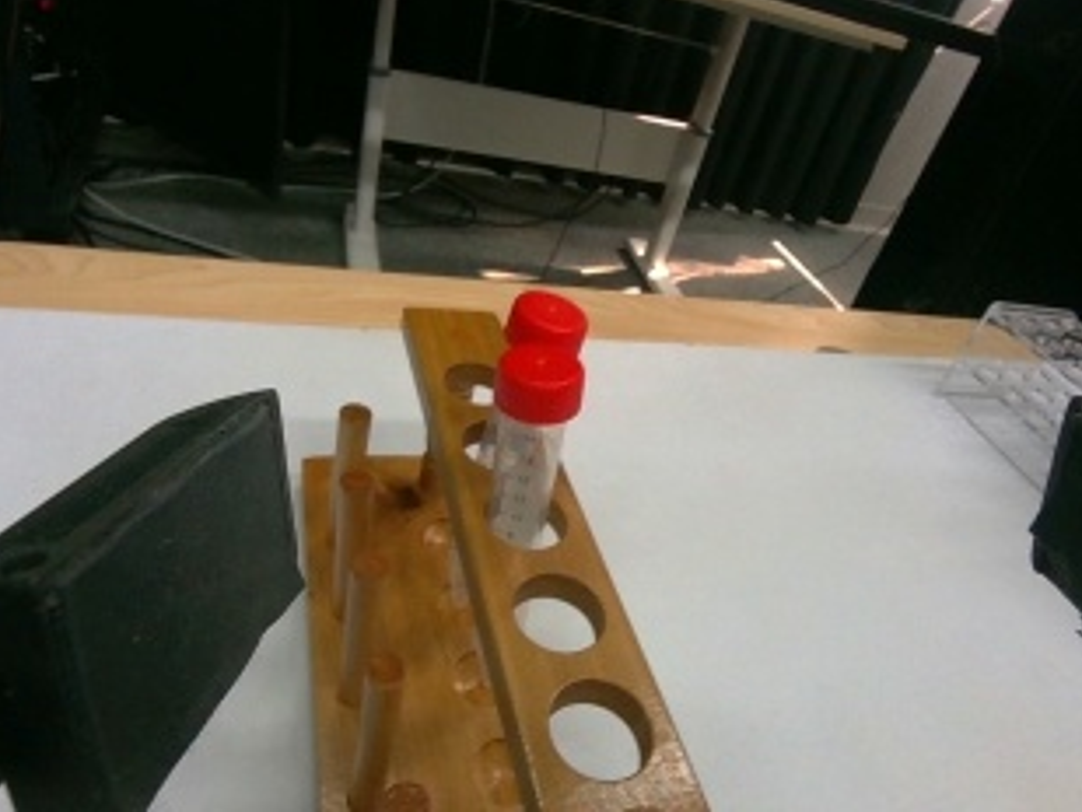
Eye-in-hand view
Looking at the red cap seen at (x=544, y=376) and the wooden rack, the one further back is the wooden rack.
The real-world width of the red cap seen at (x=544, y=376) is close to 2.0 cm.
